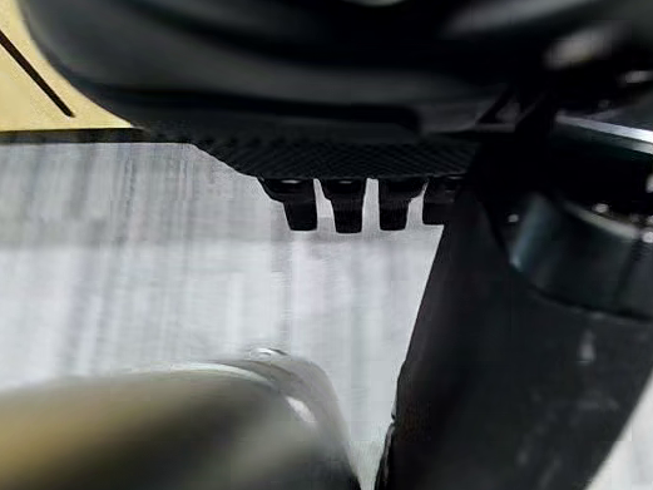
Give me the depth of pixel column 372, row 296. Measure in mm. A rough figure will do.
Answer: 658 millimetres.
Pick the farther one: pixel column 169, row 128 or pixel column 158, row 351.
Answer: Pixel column 158, row 351.
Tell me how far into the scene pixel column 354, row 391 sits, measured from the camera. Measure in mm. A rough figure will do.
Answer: 585 millimetres.
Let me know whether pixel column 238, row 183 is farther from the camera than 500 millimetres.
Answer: Yes.
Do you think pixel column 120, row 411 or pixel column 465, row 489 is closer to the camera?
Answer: Pixel column 465, row 489.
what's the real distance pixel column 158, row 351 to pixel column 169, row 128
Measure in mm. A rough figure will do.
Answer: 646 millimetres.
